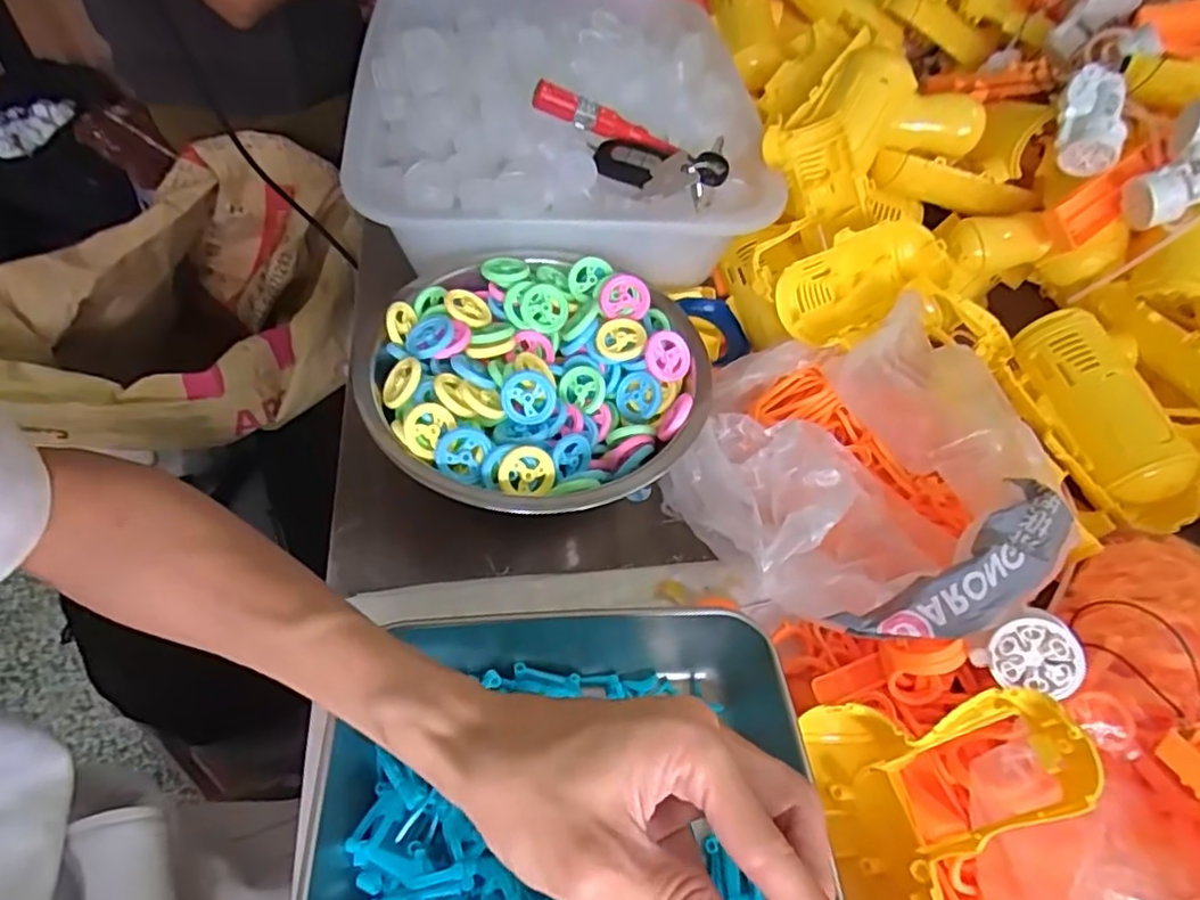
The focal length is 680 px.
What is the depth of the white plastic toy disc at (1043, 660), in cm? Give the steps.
Edge pixels: (988, 655), (1086, 655)
True size across the line of sight ~ 4.2 cm
Size in pixels = 1086 - 988 = 98 px
Depth = focal length * true size / size in pixels = 680 * 4.2 / 98 = 29.1 cm
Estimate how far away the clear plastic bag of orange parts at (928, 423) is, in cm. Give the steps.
Edge pixels: (764, 351), (972, 638)
True size across the line of sight ~ 19.3 cm
Size in pixels = sqrt((972 - 764)**2 + (638 - 351)**2) = 354 px
Depth = focal length * true size / size in pixels = 680 * 19.3 / 354 = 37.1 cm
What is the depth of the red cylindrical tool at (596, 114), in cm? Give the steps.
Edge pixels: (534, 91), (674, 154)
True size across the line of sight ~ 10.5 cm
Size in pixels = sqrt((674 - 534)**2 + (154 - 91)**2) = 154 px
Depth = focal length * true size / size in pixels = 680 * 10.5 / 154 = 46.4 cm
